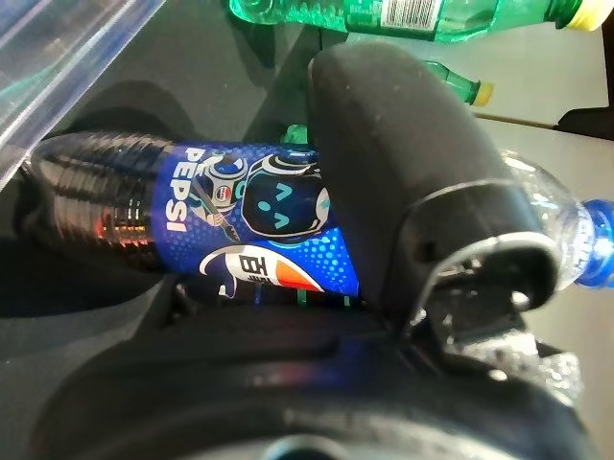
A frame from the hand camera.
**Question:** camera to pixel (234,23) distance pls
Answer in mm. Roughly is fine. Return JSON.
**Answer:** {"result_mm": 229}

**Question:** From where this photo was taken, how far away is pixel (54,304) (mm)? Roughly is fine. Return JSON.
**Answer:** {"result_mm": 150}

**Question:** Distance between pixel (54,304) and pixel (71,366) please
Answer in mm. Roughly is fine. Return JSON.
**Answer:** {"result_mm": 46}

**Question:** What's the depth of pixel (21,302) in this frame (mm)? Roughly is fine. Return JSON.
**Answer:** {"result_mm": 134}

**Question:** If you measured straight from pixel (234,23) to pixel (21,302) with a ruler, what would you get (mm)? Roughly is fine. Return JSON.
**Answer:** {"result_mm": 232}

**Question:** How much more depth does pixel (224,125) have than pixel (108,334) (mm)? Roughly is fine. Return JSON.
**Answer:** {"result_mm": 58}

